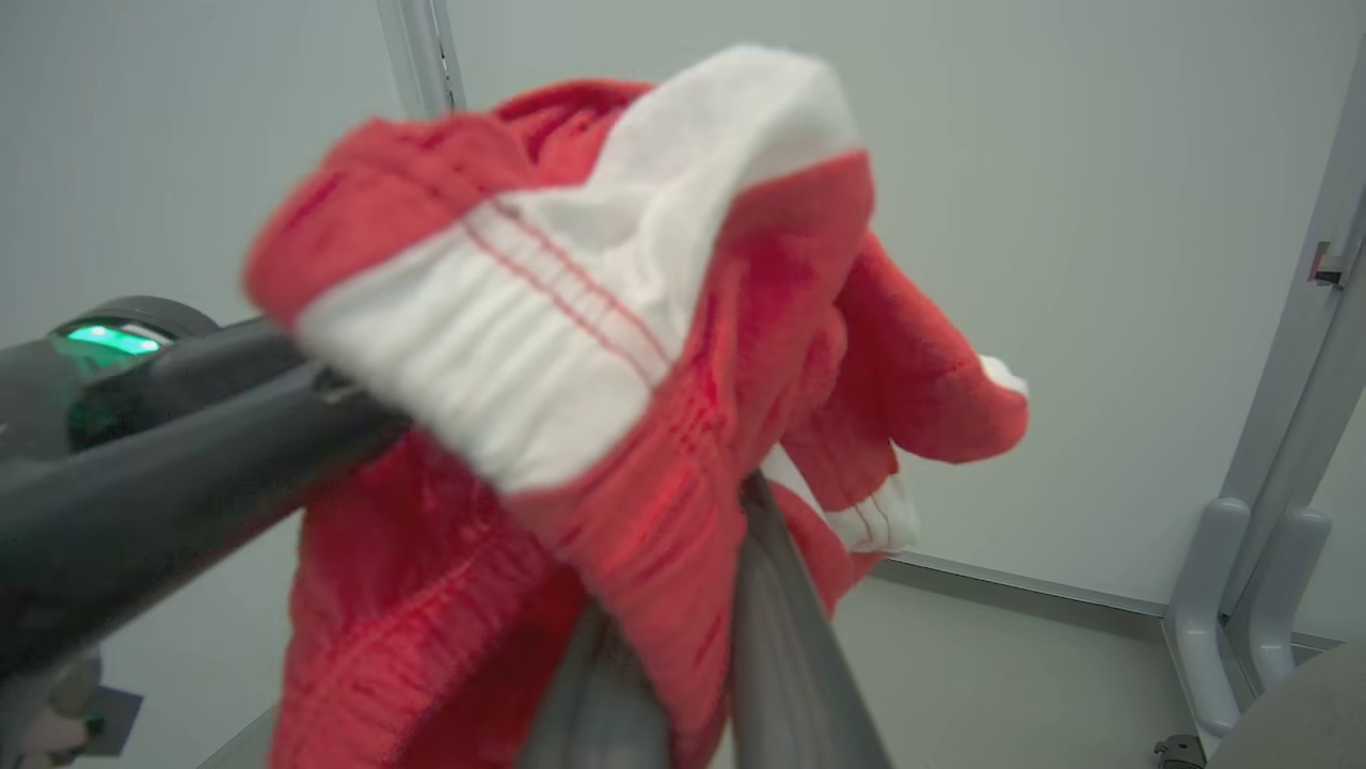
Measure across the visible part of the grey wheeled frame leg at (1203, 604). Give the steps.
True span ≈ 21.4 cm
Edge pixels: (1198, 723), (1209, 505)
Span in pixels = √((1209 − 1198)² + (723 − 505)²) = 218 px
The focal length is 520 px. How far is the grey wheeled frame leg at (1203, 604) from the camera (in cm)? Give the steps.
Distance from the camera = focal length × true span / span in pixels = 520 × 21.4 / 218 = 51.0 cm
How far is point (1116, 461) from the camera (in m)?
0.552
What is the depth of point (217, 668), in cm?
53.4
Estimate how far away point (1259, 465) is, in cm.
49.3
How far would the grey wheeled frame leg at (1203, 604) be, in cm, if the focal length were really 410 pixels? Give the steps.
Distance from the camera = focal length × true span / span in pixels = 410 × 21.4 / 218 = 40.2 cm
